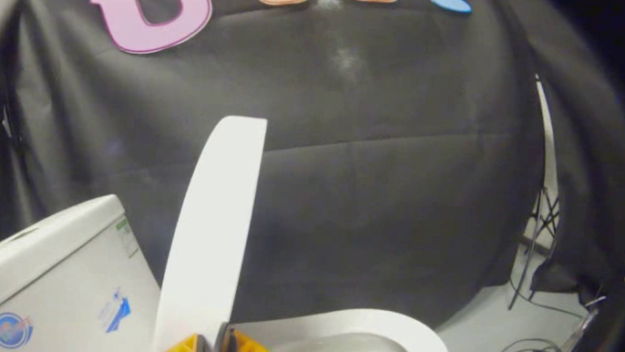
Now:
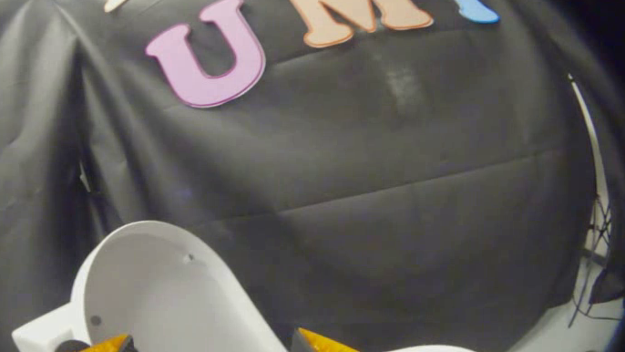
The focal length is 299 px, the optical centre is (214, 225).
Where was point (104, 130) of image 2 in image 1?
[32, 75]
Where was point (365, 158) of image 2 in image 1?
[301, 113]
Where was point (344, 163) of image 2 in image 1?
[279, 117]
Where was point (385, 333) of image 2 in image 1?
[311, 293]
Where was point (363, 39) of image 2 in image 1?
[318, 3]
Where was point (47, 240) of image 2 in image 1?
out of view
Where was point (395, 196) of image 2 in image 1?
[329, 153]
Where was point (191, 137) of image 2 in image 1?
[121, 82]
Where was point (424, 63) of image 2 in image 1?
[378, 33]
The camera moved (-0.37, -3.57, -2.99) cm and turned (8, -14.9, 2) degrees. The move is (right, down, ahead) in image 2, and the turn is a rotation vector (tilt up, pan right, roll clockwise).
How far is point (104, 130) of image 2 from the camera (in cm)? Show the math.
Same point in image 1: (32, 75)
Lens distortion: too large to triangulate
Depth by eye ≈ 74.5 cm
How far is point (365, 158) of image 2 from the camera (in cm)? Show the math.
Same point in image 1: (301, 113)
Lens distortion: too large to triangulate
Depth by eye ≈ 56.3 cm
